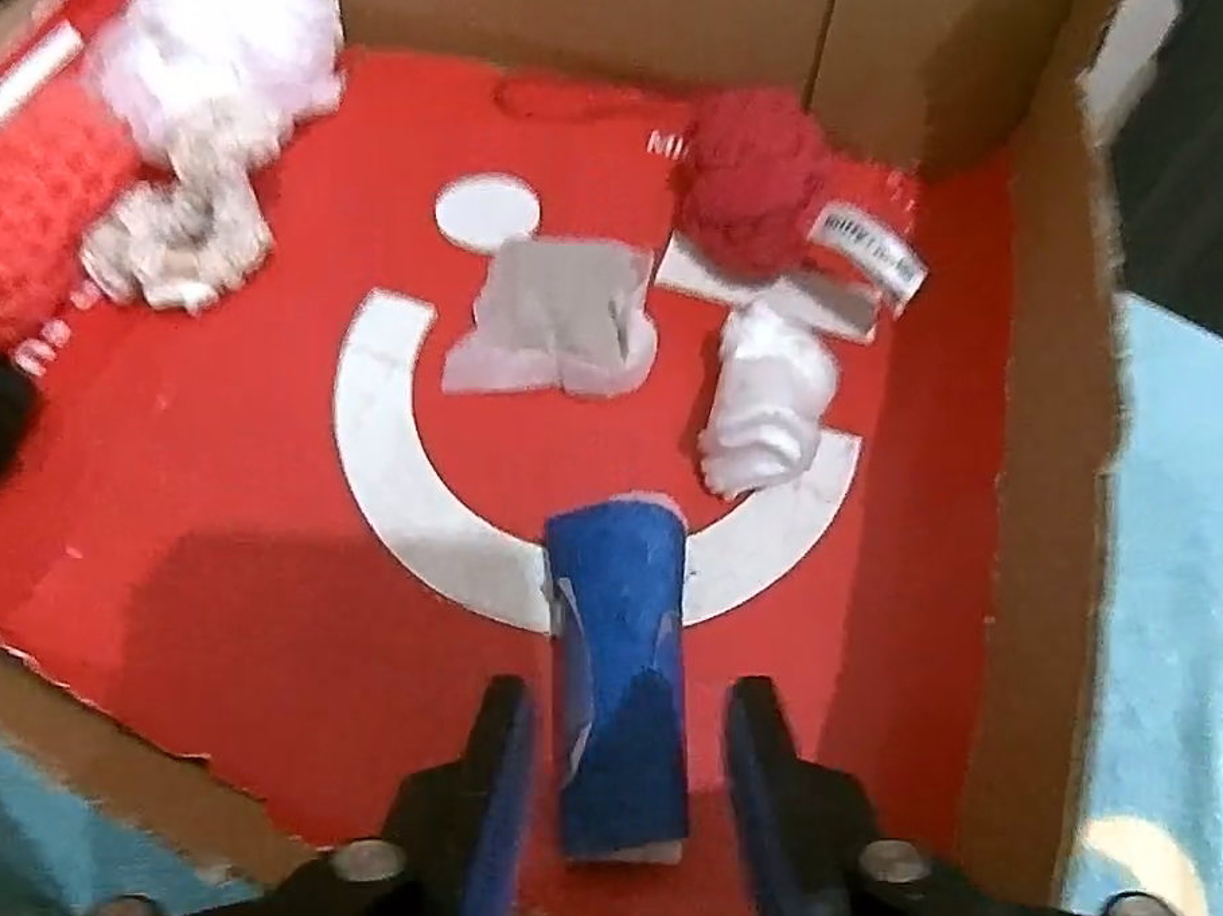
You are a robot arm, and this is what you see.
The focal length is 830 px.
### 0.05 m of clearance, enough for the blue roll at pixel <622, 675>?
Yes.

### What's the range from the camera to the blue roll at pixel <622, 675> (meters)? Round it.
0.16 m.

